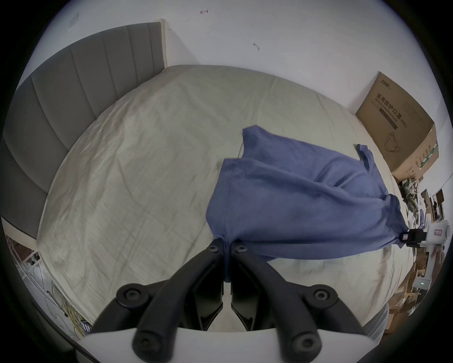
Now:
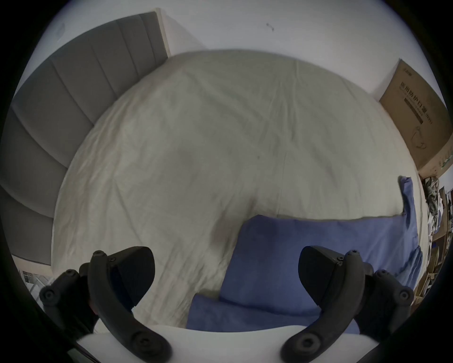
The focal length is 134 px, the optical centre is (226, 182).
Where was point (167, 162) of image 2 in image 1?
[159, 145]
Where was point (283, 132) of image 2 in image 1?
[244, 129]
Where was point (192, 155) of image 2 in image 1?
[177, 141]
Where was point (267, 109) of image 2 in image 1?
[235, 114]
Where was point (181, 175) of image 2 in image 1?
[168, 153]
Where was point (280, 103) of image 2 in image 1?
[247, 110]
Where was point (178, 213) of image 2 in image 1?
[163, 175]
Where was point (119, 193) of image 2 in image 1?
[119, 165]
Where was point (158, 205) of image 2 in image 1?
[149, 171]
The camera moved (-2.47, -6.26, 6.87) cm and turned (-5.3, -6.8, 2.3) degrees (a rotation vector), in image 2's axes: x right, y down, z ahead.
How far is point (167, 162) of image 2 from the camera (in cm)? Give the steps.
Match in image 1: (159, 145)
Lens distortion: too large to triangulate
Estimated depth ≈ 17.7 cm
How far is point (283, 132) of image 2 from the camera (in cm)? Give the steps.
Match in image 1: (244, 129)
Lens distortion: too large to triangulate
Estimated depth ≈ 19.4 cm
